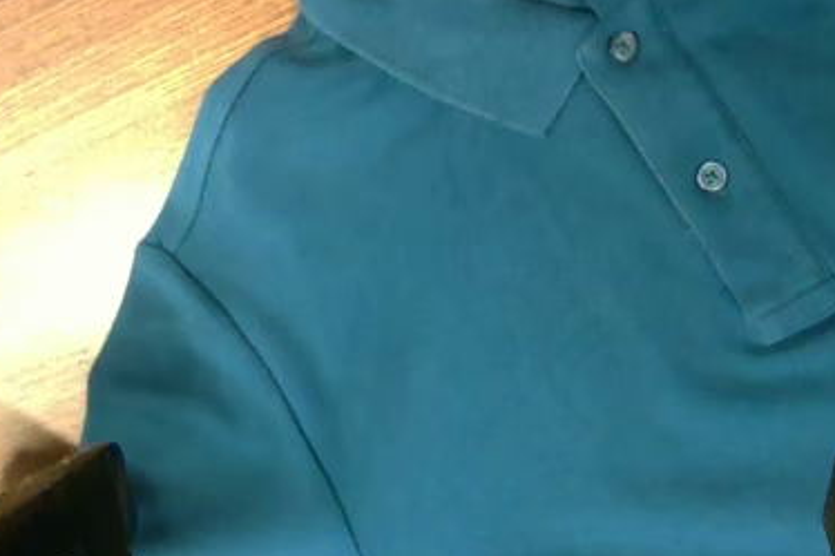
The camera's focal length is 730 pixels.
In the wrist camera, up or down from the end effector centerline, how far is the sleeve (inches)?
8.1 inches down.
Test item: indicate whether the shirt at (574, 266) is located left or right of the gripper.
Right.
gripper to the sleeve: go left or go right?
Left.
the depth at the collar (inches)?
Approximately 11.7 inches.
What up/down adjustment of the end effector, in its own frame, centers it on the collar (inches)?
0.5 inches up.
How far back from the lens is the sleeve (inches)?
Approximately 12.9 inches.
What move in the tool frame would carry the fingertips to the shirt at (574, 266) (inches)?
1.2 inches right, 2.7 inches down, 7.4 inches forward.
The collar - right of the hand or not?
No.
